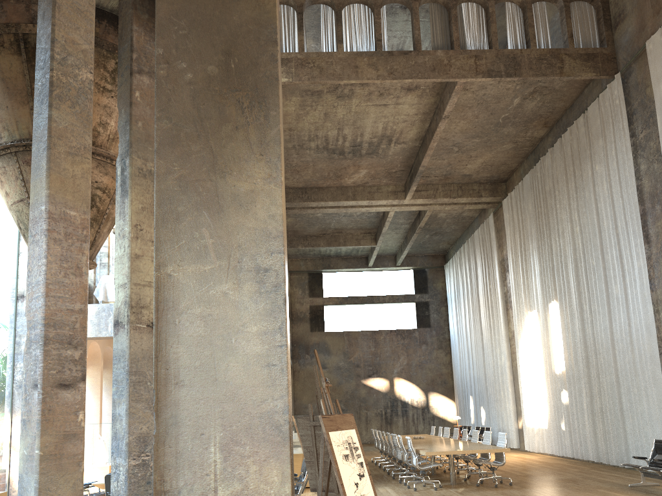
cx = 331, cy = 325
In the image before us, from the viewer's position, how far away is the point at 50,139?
161 inches

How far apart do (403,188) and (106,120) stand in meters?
14.1

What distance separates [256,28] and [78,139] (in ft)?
6.47

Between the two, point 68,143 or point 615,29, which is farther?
point 615,29

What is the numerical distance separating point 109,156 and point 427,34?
1476cm

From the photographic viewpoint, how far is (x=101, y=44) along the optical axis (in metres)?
6.75

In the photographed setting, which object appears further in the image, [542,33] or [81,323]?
[542,33]

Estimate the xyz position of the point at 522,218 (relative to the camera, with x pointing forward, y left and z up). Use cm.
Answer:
(1830, -617, 342)

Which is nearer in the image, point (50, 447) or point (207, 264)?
point (50, 447)

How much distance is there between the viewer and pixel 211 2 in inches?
202

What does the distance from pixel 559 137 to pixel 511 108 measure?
1.78 m

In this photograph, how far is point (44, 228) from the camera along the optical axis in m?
3.99

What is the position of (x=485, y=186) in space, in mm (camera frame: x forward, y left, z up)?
(20036, -5438, 4887)

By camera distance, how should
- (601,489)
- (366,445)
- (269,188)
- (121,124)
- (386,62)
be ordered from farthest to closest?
(366,445), (386,62), (601,489), (121,124), (269,188)

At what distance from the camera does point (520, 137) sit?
661 inches

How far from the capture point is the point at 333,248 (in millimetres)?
27304

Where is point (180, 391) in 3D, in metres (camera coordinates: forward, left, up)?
(4.59, 1.22, -0.54)

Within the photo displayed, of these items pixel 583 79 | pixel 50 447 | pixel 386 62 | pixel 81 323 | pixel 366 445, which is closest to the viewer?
pixel 50 447

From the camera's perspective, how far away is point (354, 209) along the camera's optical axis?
20594 millimetres

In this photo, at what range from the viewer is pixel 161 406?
4.57 m

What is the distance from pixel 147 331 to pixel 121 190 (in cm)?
156

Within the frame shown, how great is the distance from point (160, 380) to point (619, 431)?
11783 mm

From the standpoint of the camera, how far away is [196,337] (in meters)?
4.66
